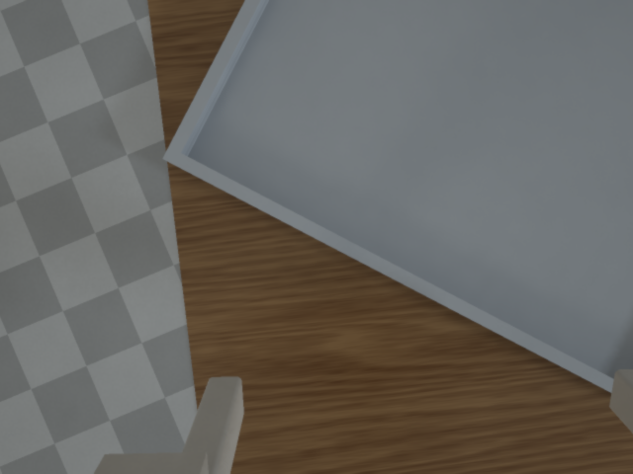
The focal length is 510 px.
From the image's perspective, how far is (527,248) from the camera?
0.519 ft

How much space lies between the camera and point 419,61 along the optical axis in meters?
0.158

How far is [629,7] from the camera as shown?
157mm

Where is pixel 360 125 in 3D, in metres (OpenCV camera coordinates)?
(0.014, -0.034, 0.158)

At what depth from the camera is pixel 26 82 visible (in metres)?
0.162

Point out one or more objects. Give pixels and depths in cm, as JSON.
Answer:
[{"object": "tray", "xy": [501, 158], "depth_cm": 15.8}]

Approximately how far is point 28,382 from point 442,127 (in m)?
0.152

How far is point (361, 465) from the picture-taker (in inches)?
6.39

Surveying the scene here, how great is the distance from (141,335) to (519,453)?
12.5 centimetres

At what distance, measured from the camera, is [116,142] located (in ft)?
0.532

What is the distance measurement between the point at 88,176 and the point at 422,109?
10.6 centimetres

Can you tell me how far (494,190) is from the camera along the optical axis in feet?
0.518

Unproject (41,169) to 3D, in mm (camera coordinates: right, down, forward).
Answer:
(-86, -21, 162)

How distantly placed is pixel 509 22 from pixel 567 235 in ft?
0.224

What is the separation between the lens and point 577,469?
0.162 m
